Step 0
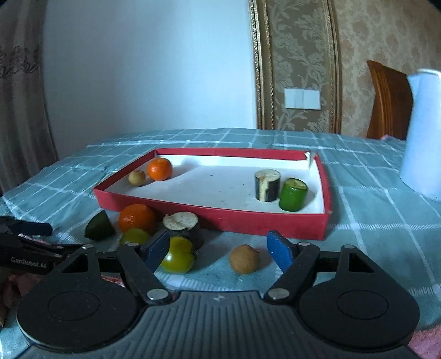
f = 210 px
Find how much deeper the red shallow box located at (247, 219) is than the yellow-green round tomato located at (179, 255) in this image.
3.9 cm
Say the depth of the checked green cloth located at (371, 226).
20.1 cm
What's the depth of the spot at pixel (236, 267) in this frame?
16.9 cm
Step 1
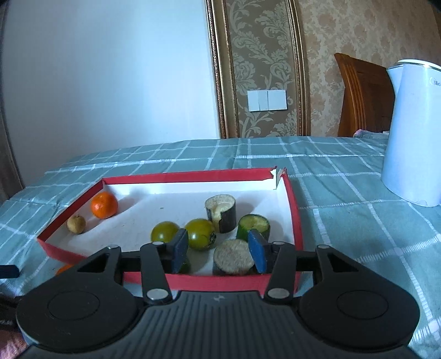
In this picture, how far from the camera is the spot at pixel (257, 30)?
67.6 cm
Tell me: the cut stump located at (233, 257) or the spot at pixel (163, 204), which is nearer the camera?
the cut stump located at (233, 257)
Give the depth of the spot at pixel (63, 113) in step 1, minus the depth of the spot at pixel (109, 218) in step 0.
52.2 cm
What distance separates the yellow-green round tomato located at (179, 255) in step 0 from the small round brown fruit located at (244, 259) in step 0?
5.6 cm
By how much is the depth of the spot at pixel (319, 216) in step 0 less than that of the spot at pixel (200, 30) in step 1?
54.1 cm
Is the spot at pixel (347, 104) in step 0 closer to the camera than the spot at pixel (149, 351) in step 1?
no
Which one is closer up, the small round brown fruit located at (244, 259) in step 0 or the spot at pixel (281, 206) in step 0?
the small round brown fruit located at (244, 259) in step 0
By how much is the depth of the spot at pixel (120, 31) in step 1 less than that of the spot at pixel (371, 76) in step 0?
10.3 cm
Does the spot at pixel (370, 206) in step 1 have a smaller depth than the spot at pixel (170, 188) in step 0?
yes
